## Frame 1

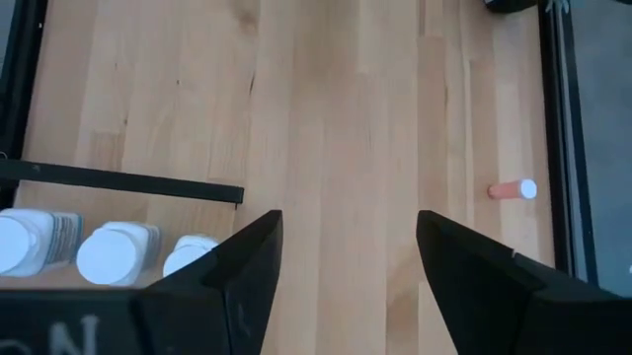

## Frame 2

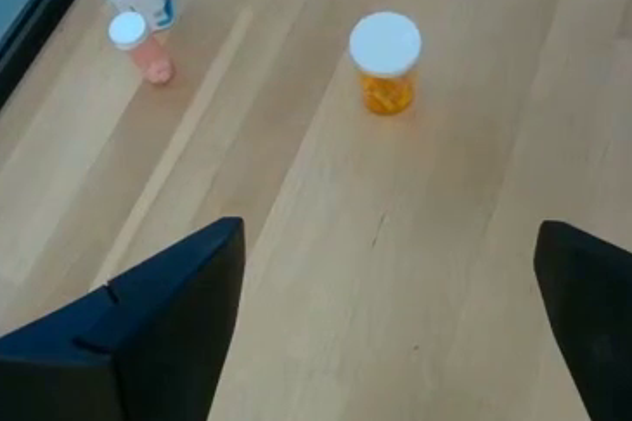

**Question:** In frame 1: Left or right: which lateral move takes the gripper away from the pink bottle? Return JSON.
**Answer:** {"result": "left"}

